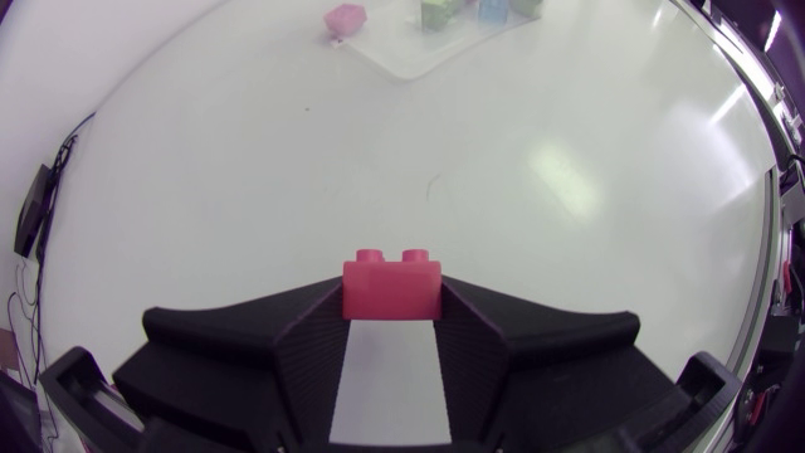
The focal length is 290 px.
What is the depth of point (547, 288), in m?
0.144
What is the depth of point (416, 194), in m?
0.176
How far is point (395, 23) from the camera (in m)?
0.259
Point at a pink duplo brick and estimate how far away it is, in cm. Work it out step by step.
Pixel: (393, 288)
Edges: (344, 284), (440, 284)
Span in the image = 440 - 344 = 96 px
Actual span ~ 3.1 cm
Distance from the camera = focal length * actual span / span in the image = 290 * 3.1 / 96 = 9.4 cm
